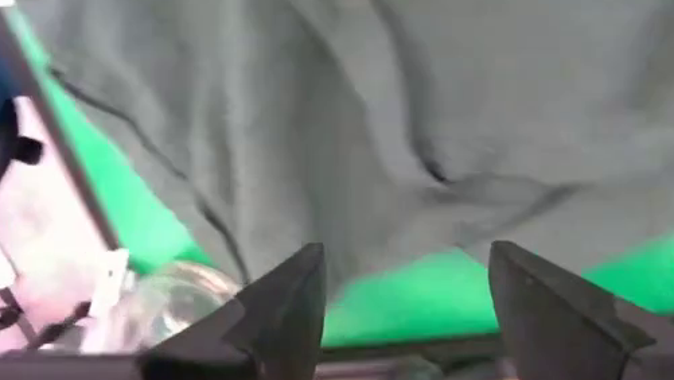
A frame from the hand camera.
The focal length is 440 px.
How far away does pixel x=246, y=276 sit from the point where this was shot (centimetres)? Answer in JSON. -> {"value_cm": 29.3}
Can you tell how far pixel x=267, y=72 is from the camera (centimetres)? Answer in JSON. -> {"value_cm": 23.5}
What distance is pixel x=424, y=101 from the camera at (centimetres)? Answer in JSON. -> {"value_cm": 22.4}
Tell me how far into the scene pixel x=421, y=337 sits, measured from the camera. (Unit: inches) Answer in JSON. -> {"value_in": 11.2}
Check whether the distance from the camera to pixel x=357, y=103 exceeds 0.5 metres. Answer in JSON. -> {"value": false}
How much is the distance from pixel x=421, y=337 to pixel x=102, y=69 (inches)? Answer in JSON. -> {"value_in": 10.2}
